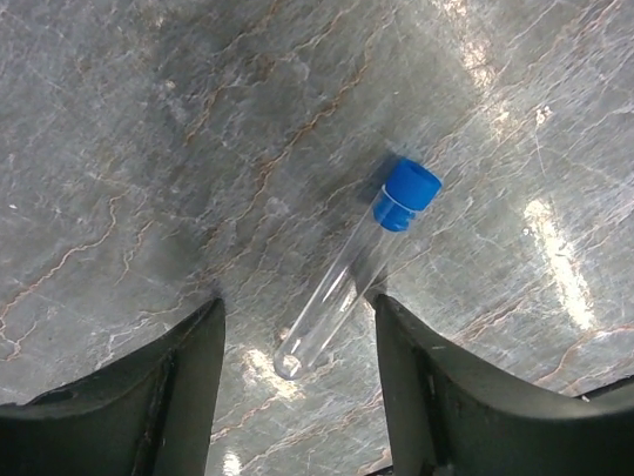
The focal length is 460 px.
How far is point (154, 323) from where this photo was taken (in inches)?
5.95

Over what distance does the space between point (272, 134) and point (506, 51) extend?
0.197ft

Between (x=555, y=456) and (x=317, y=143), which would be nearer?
(x=555, y=456)

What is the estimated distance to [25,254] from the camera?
0.437 ft

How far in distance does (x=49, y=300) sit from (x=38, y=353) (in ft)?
0.086

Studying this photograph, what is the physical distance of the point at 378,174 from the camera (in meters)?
0.127

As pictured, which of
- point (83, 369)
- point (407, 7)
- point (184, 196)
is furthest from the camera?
point (83, 369)

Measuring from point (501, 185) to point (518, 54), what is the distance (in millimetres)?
35

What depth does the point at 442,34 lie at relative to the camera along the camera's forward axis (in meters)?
0.109

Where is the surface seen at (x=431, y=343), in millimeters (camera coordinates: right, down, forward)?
(26, 24, 103)

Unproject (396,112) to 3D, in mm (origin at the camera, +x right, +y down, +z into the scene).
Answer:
(20, -32, 118)

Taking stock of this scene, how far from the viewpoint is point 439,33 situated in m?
0.109

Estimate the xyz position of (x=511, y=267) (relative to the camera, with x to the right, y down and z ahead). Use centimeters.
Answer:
(6.2, 0.9, 14.8)

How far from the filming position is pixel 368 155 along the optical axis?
0.124m

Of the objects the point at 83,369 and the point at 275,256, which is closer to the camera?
the point at 275,256

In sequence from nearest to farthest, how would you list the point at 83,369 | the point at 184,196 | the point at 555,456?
the point at 555,456
the point at 184,196
the point at 83,369

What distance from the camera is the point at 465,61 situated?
0.370ft

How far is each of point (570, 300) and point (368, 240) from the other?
76 mm

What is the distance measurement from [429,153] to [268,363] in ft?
0.303

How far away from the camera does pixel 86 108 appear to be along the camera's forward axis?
11.2cm

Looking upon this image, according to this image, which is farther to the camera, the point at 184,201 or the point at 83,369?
the point at 83,369

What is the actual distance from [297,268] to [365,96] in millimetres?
55

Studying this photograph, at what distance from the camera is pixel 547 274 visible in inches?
5.93
